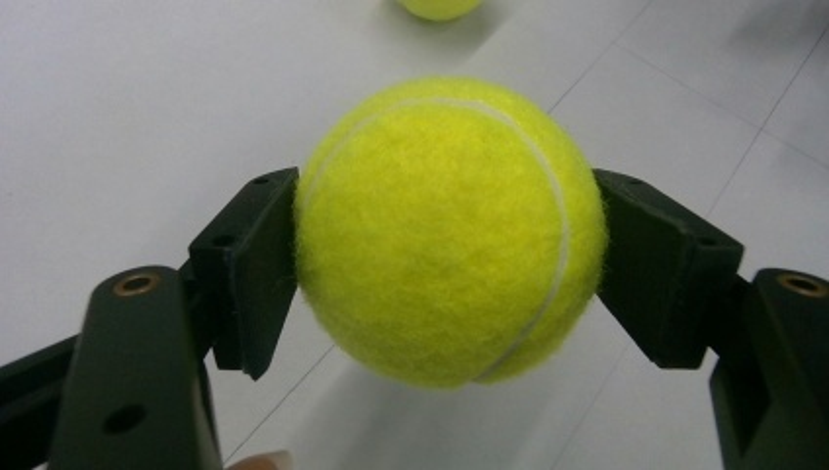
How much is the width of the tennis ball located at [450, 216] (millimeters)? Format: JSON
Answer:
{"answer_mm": 66}
